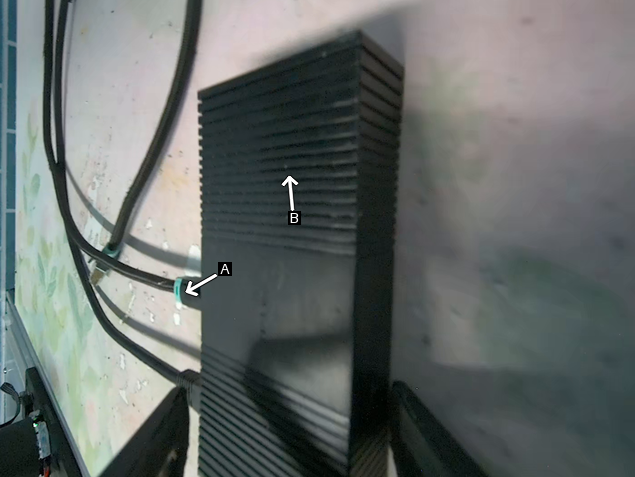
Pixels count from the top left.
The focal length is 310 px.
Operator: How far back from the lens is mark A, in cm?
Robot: 15.1
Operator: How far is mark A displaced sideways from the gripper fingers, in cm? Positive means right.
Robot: -4.6
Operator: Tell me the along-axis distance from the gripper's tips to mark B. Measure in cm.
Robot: 2.3
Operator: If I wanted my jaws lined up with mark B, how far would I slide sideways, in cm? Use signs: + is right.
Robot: +0.3
